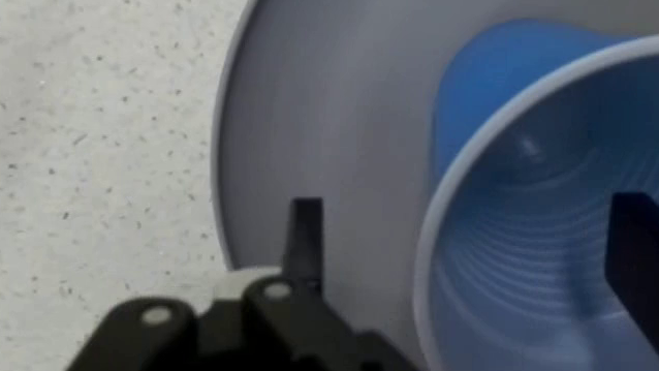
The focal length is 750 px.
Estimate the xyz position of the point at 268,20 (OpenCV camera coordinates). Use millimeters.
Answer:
(-19, -51, 231)

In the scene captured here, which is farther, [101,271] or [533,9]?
[101,271]

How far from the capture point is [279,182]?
259mm

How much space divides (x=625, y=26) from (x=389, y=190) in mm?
94

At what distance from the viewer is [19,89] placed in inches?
10.01

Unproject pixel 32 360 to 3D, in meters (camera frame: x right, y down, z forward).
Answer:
(-0.117, 0.068, 0.300)

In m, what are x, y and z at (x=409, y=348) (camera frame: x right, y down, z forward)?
(0.030, 0.062, 0.290)

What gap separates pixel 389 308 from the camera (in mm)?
284

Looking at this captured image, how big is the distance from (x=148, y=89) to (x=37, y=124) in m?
0.041

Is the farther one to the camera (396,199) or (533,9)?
(396,199)

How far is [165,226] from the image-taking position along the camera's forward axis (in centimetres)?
27.5

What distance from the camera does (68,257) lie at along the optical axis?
0.921 ft

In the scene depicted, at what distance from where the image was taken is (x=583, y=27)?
240mm

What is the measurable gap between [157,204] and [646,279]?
176 mm

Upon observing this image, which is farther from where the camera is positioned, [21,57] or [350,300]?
[350,300]

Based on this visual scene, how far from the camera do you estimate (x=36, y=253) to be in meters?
0.280

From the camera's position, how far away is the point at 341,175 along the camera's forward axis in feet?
0.858

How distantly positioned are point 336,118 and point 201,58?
49mm

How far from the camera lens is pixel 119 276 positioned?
284 mm

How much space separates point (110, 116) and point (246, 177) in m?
0.052
